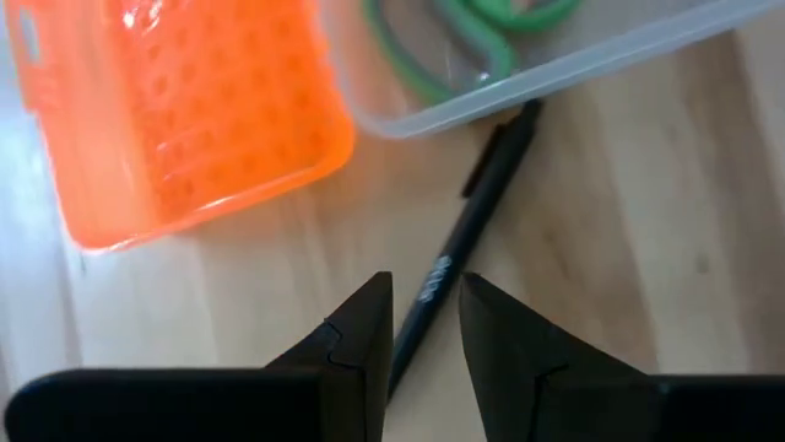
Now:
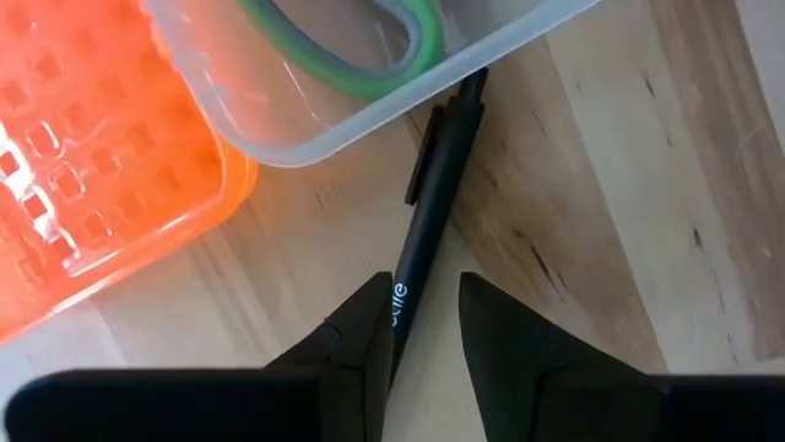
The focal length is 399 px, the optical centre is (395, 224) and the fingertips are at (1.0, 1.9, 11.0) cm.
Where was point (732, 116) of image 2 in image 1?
[741, 166]
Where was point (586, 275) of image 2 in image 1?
[601, 284]
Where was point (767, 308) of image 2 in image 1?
[762, 338]
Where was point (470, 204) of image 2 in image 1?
[512, 206]
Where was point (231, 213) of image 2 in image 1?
[325, 178]
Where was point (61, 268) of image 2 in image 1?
[180, 202]
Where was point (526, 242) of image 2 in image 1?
[554, 246]
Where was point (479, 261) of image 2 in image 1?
[512, 254]
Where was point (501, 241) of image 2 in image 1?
[532, 241]
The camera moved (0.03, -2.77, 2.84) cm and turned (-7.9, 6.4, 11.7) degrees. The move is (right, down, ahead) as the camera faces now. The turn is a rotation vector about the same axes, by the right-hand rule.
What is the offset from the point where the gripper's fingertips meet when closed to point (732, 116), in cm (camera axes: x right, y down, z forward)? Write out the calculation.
In image 1: (741, 166)
Lens distortion: small
Corrected for the turn = (741, 166) rotated by (7.9, -6.4, -11.7) degrees = (659, 53)
Parallax in x = 659 - 732 = -73 px
Pixels from centre = 659 - 395 = 264 px
Depth = (focal length * move right - pixels from centre * move ahead) / parallax = (399 * 0.03 - 264 * 2.84) / (-73) = (11.97 - 749.76) / (-73) = -737.79 / (-73) = 10.1 cm
Right of the camera: about 8.7 cm
Down from the camera: about -2.8 cm
Offset = (right, down, depth) - fingertips = (8.7, -2.8, 10.1) - (1.0, 1.9, 11.0) = (7.7, -4.7, -0.9) cm
Would closing now pinch that exact spot? no
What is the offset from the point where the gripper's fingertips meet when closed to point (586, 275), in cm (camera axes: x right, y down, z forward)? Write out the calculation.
In image 1: (601, 284)
Lens distortion: small
Corrected for the turn = (601, 284) rotated by (7.9, -6.4, -11.7) degrees = (549, 191)
Parallax in y = 191 - 275 = -84 px
Pixels from centre = 191 - 224 = -33 px
Depth = (focal length * move down - pixels from centre * move ahead) / parallax = (399 * (-2.77) - (-33) * 2.84) / (-84) = (-1105.23 - (-93.72)) / (-84) = -1011.51 / (-84) = 12.0 cm
Right of the camera = (x - centre x) * depth / focal length = (586 - 395) * 12.0 / 399 = 5.7 cm
Down from the camera = (y - centre y) * depth / focal length = (275 - 224) * 12.0 / 399 = 1.5 cm
Offset = (right, down, depth) - fingertips = (5.7, 1.5, 12.0) - (1.0, 1.9, 11.0) = (4.7, -0.4, 1.0) cm
Would closing now pinch that exact spot? maybe
